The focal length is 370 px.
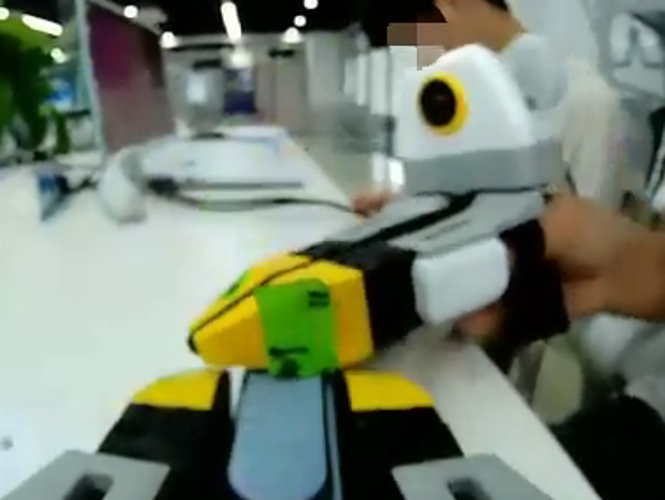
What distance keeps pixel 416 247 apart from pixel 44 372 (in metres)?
0.16

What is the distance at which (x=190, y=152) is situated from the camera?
23.28 inches

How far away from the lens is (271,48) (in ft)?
16.77

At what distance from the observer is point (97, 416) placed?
10.7 centimetres

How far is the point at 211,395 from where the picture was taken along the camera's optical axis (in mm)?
91

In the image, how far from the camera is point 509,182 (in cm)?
14.1

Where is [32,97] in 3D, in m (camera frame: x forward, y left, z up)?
(0.313, 0.360, 0.171)

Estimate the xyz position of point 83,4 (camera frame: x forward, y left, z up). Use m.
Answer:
(0.304, 0.301, 0.290)

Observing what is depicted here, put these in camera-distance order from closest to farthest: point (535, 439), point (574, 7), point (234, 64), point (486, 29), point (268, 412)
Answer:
point (268, 412) → point (535, 439) → point (486, 29) → point (574, 7) → point (234, 64)

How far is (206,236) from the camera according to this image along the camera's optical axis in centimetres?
28.0

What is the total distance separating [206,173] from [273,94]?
5.49 metres

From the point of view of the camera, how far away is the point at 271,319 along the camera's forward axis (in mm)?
96

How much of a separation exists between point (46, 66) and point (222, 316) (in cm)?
46.3

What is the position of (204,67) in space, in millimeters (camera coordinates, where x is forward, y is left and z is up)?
(5041, 1958, 2793)

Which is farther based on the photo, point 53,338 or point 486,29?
point 486,29

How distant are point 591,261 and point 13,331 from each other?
29.5 cm

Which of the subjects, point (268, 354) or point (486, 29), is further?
point (486, 29)

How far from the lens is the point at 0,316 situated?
145 mm

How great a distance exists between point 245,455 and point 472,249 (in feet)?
0.28

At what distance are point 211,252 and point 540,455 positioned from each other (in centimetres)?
23.0

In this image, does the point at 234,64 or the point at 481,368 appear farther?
the point at 234,64

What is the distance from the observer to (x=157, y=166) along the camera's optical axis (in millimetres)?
457

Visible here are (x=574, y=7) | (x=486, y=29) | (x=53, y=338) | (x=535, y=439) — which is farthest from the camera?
(x=574, y=7)
